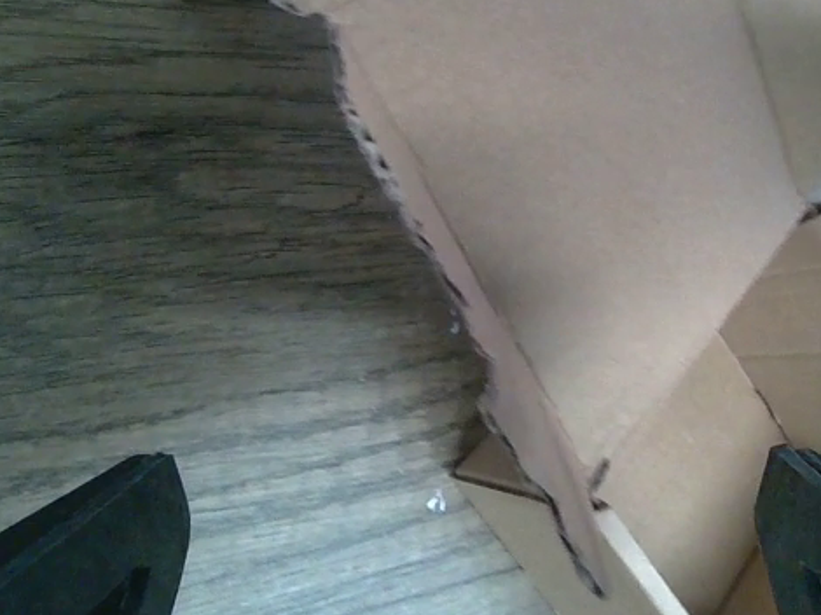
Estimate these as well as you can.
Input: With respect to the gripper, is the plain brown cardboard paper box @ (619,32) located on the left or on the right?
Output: Right.
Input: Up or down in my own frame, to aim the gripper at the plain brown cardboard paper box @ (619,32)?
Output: Up.
